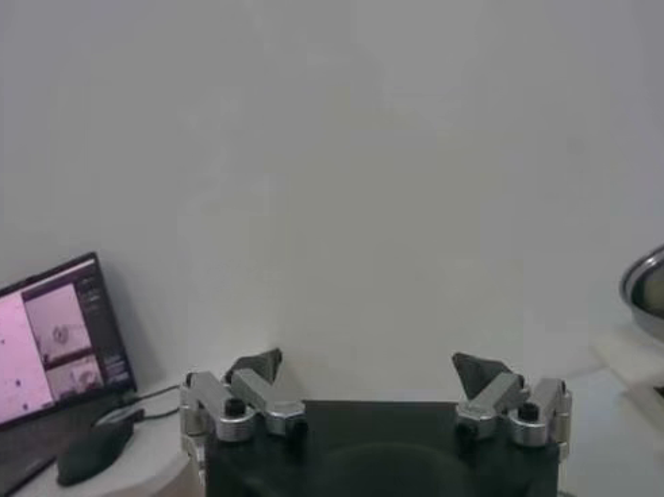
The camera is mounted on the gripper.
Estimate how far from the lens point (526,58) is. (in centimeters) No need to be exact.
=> 62
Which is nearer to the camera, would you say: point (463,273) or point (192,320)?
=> point (463,273)
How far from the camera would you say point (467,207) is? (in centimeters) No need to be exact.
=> 66
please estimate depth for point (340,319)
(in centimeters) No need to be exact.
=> 73
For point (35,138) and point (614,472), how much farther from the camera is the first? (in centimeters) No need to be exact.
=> 34
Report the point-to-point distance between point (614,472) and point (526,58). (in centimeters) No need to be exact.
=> 54
